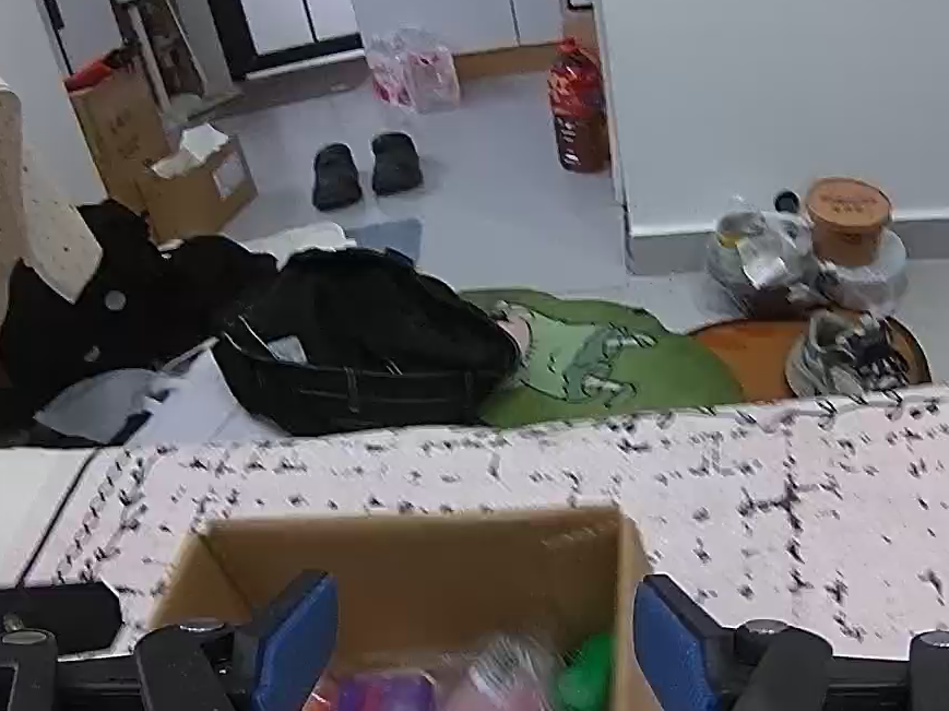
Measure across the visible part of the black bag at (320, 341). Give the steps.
True size ≈ 39.3 cm
Endpoints: (214, 350), (499, 328)
Size in the image = √((499 - 214)² + (350 - 328)²) = 286 px
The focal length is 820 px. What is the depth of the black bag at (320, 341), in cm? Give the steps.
Depth = focal length × true size / size in the image = 820 × 39.3 / 286 = 112.7 cm
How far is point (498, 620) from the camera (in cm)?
27.7
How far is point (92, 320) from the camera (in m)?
1.295
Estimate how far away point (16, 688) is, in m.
0.072
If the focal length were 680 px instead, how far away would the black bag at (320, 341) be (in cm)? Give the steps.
Depth = focal length × true size / size in the image = 680 × 39.3 / 286 = 93.4 cm
